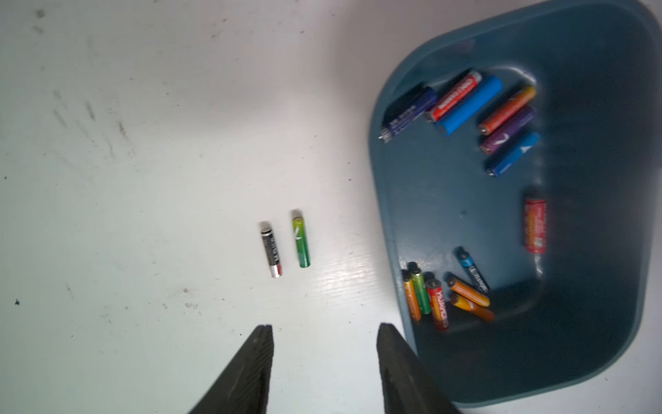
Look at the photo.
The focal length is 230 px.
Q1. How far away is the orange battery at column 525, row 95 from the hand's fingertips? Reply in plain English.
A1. Straight-line range from the fingertips to the orange battery at column 525, row 95: 21.0cm.

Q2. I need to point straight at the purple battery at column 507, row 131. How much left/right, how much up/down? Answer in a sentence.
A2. The gripper is lined up with the purple battery at column 507, row 131 once it moves 13.9cm right and 5.4cm up.

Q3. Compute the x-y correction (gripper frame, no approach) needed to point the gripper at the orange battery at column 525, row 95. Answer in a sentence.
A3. To line the gripper up with the orange battery at column 525, row 95 in its own frame, it should move 14.8cm right and 7.8cm up.

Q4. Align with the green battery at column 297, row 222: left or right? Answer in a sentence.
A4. For alignment with the green battery at column 297, row 222, the direction of travel is left.

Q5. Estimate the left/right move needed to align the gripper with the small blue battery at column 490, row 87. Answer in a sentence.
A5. Centering the tool tip on the small blue battery at column 490, row 87 calls for a sideways translation of 11.9cm right.

